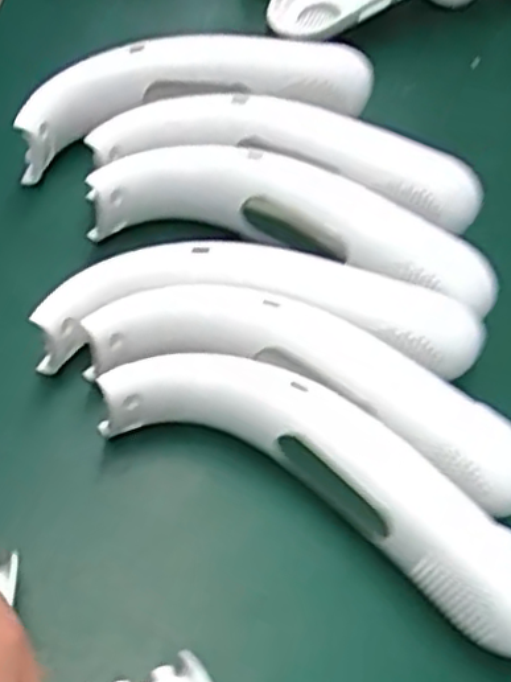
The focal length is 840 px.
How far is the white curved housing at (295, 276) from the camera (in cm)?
39.5
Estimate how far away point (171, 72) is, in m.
0.442
